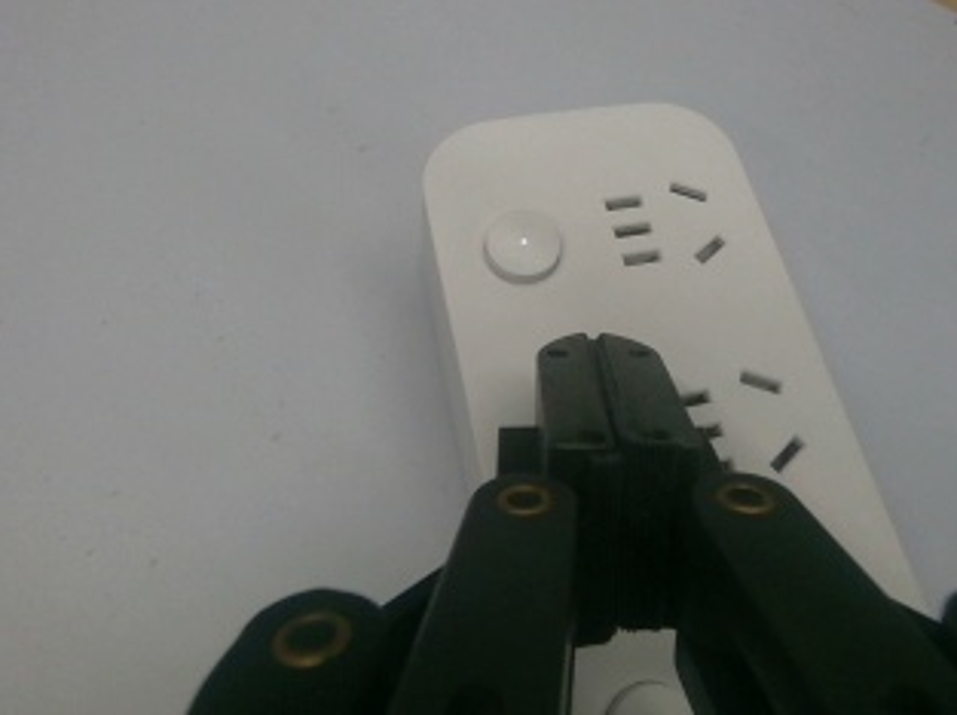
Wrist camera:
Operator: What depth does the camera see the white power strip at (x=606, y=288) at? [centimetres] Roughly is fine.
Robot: About 12 cm.
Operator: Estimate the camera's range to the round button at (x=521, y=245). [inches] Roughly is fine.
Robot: About 5 in.
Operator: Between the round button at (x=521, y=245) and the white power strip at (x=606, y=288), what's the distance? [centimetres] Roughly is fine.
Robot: About 2 cm.
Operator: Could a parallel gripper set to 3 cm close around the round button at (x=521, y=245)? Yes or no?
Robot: Yes.
